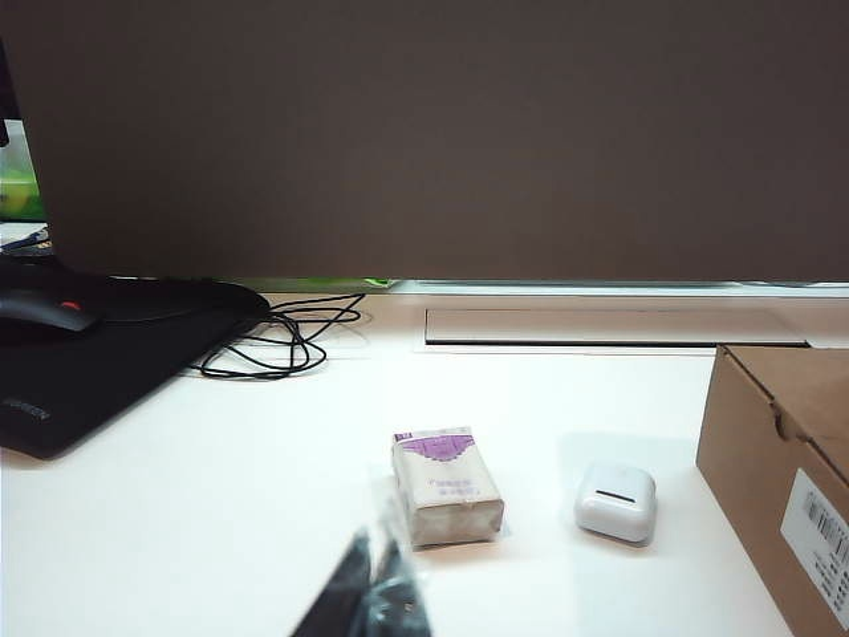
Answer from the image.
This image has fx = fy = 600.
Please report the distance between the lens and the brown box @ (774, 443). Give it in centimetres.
approximately 31.2 centimetres
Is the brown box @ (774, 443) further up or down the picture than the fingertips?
up
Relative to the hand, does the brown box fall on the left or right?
right
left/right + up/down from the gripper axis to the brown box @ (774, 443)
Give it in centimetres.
right 18.2 centimetres, down 12.8 centimetres
